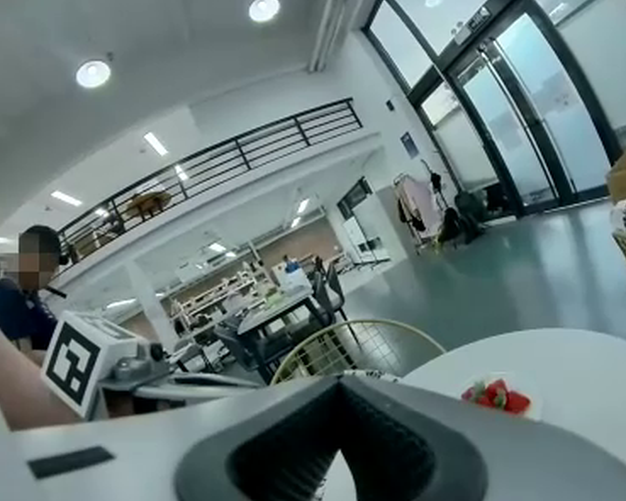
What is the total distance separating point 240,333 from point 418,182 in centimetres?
357.4

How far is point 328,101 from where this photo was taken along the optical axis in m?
5.084

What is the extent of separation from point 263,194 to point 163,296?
8.763 ft

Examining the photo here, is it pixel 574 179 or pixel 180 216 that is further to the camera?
pixel 180 216

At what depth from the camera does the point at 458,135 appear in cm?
361.6

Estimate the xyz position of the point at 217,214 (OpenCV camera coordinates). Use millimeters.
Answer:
(-1666, -623, 4420)

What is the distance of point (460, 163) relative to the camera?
12.728 feet

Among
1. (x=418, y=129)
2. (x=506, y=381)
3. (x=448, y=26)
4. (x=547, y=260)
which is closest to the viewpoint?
(x=506, y=381)

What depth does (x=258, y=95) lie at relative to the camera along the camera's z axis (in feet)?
15.928

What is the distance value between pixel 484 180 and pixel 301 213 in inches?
142.85

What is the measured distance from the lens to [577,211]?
7.118ft

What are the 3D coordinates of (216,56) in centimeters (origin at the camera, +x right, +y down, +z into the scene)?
(-194.5, -372.2, 424.6)

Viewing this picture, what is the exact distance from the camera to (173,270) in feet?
14.849

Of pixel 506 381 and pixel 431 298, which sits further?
pixel 431 298

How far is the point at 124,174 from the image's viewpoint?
4565 millimetres

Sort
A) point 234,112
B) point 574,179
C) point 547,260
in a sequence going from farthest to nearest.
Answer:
point 234,112
point 574,179
point 547,260

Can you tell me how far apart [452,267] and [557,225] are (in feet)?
4.720

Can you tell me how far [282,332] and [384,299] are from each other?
6.415ft

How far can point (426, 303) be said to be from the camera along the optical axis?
2641 millimetres

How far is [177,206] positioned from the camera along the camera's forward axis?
13.952 ft

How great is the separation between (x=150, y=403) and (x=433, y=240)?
457.8cm

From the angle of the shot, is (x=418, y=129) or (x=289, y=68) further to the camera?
(x=289, y=68)

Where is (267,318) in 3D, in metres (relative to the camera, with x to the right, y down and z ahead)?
(-0.324, 0.471, 1.762)
